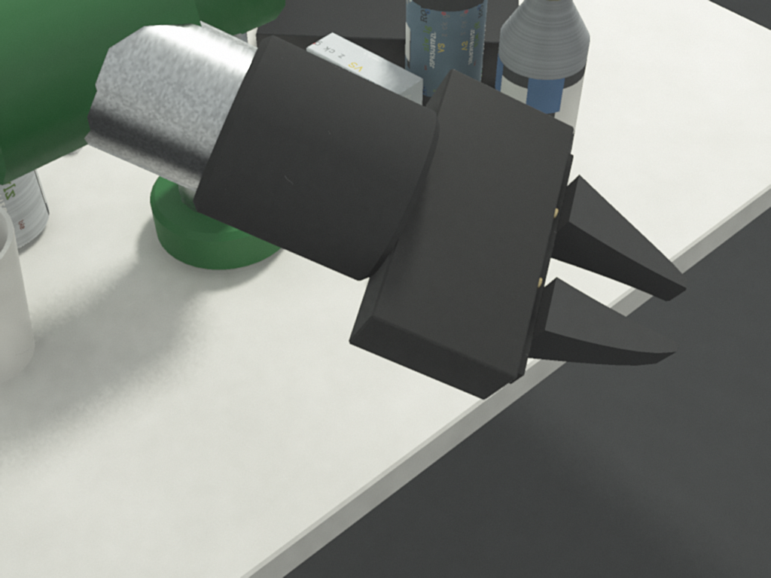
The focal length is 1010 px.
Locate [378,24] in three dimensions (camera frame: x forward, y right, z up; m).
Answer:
(0.834, -0.006, 0.219)

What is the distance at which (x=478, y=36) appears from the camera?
0.749 meters

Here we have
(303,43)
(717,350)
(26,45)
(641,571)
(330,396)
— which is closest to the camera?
(26,45)

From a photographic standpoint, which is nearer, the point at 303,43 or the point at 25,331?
the point at 25,331

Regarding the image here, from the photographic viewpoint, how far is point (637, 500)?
133.7cm

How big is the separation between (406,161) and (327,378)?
11.63 inches

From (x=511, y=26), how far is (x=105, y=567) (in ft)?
1.432

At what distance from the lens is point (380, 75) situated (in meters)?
0.740

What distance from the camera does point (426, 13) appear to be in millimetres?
727

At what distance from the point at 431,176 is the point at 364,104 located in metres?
0.043

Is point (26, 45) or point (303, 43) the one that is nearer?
point (26, 45)

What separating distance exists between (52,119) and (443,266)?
0.486ft

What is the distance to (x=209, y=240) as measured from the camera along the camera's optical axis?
67.9 centimetres

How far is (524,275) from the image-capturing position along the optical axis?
388 mm

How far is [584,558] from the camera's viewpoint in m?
1.278

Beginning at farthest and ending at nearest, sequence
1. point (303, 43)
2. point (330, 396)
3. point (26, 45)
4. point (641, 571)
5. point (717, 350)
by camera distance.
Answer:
point (717, 350) → point (641, 571) → point (303, 43) → point (330, 396) → point (26, 45)

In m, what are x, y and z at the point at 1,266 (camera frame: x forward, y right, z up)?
(0.574, -0.219, 0.013)

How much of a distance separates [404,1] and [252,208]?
1.778 feet

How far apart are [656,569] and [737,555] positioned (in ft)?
0.358

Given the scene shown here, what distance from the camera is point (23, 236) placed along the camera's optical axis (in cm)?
70.8

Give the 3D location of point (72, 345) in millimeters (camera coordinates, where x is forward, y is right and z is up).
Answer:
(656, -204, -37)

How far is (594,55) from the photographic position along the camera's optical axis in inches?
34.93
